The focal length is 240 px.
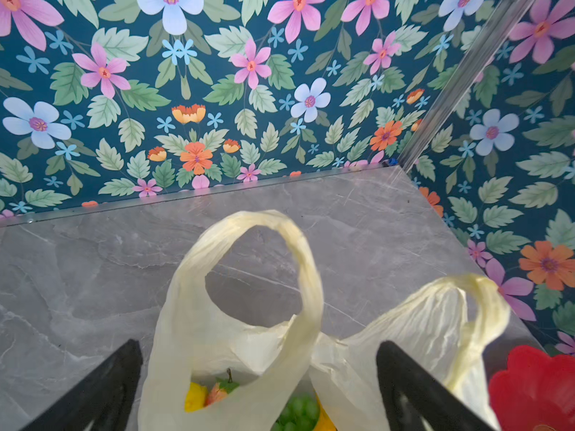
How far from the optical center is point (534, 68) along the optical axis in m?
0.498

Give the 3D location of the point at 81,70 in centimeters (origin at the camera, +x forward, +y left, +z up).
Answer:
(33.5, 31.4, 20.7)

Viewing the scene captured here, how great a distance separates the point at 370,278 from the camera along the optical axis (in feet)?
1.679

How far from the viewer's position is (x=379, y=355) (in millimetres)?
96

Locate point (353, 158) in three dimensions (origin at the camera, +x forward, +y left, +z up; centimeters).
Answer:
(70.1, -17.8, 14.9)

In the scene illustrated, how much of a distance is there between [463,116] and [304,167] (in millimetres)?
381

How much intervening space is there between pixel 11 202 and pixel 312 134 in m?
0.665

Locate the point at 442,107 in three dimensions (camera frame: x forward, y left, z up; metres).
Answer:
(0.634, -0.371, 0.245)

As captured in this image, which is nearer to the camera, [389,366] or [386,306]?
[389,366]

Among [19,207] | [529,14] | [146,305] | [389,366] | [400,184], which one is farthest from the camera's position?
[400,184]

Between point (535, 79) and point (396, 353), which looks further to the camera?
point (535, 79)

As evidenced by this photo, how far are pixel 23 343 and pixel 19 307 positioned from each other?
62 mm

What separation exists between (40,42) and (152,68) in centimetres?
14.1

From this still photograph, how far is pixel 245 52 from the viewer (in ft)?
1.329

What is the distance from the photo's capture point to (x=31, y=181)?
1.386 feet

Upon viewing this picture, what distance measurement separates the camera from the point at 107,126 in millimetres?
407

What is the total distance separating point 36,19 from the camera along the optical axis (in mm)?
280

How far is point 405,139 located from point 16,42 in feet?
2.654

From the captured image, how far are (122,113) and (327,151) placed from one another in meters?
0.464

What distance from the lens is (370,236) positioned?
57.2 cm

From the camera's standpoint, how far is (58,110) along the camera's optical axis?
360 mm

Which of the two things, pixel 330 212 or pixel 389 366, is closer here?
pixel 389 366

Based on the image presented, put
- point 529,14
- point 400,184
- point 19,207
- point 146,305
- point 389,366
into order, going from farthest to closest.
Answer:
point 400,184 → point 529,14 → point 19,207 → point 146,305 → point 389,366
